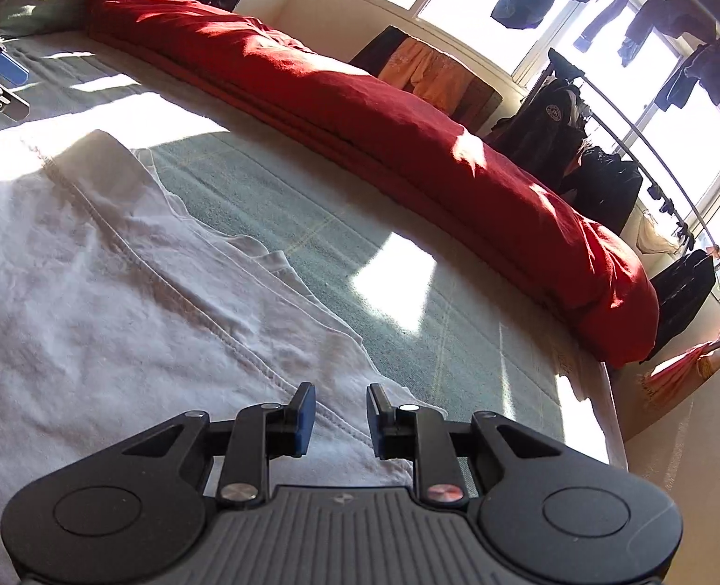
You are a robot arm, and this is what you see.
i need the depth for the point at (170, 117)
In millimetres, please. 381 millimetres
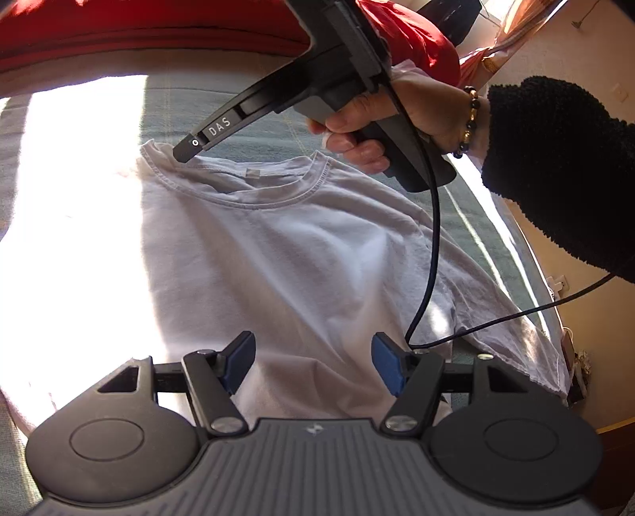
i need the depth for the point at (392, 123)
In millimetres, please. 178 millimetres
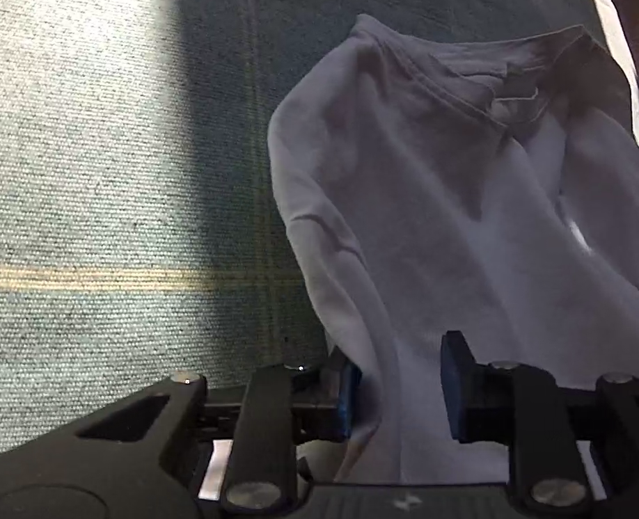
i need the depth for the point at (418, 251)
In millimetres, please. 224 millimetres
